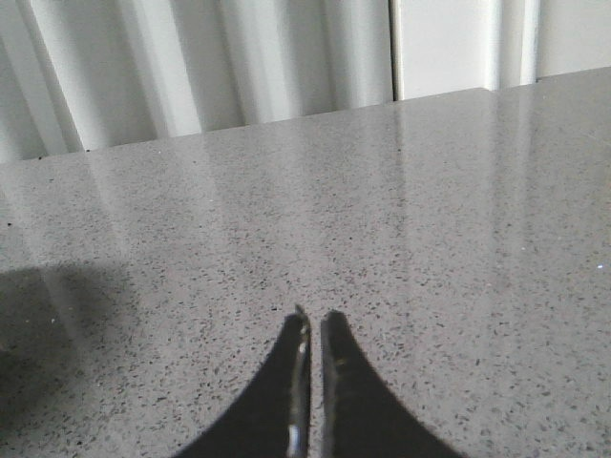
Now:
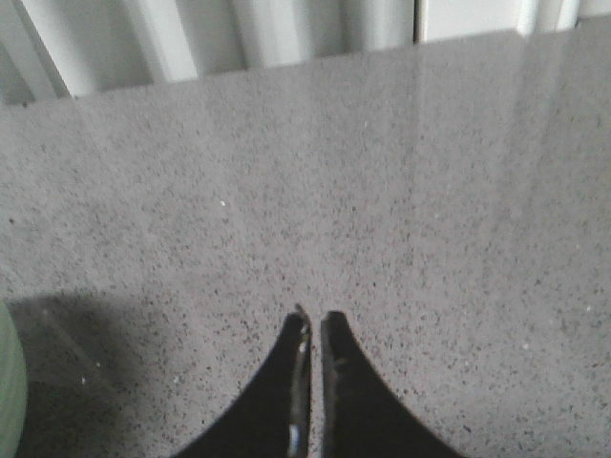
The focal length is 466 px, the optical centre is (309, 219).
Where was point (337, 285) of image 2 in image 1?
[315, 241]
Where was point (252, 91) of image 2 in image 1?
[247, 136]
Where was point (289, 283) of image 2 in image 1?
[269, 244]
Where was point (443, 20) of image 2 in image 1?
[417, 81]
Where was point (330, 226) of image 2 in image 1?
[311, 206]
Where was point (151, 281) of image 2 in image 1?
[134, 251]
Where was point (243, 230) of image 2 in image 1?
[228, 214]
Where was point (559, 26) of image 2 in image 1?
[522, 82]
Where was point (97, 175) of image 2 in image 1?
[97, 192]
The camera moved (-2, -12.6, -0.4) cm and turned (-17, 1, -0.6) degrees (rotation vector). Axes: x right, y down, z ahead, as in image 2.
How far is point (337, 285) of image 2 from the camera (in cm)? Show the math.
In image 1: (315, 241)
Lens distortion: small
Corrected for the turn = (315, 241) rotated by (17, -1, 0.6) degrees = (307, 100)
Shift in y = 100 - 285 = -185 px
Pixels from centre = 100 - 219 = -119 px
Depth = (focal length * move down - pixels from centre * move ahead) / shift = (466 * (-12.6) - (-119) * (-0.4)) / (-185) = (-5871.6 - 47.6) / (-185) = -5919.2 / (-185) = 32.0 cm
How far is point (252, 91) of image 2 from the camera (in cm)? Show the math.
In image 1: (247, 136)
Lens distortion: small
Corrected for the turn = (247, 136) rotated by (17, -1, 0.6) degrees = (233, -21)
Shift in y = -21 - 91 = -112 px
Pixels from centre = -21 - 219 = -240 px
Depth = (focal length * move down - pixels from centre * move ahead) / shift = (466 * (-12.6) - (-240) * (-0.4)) / (-112) = (-5871.6 - 96) / (-112) = -5967.6 / (-112) = 53.3 cm
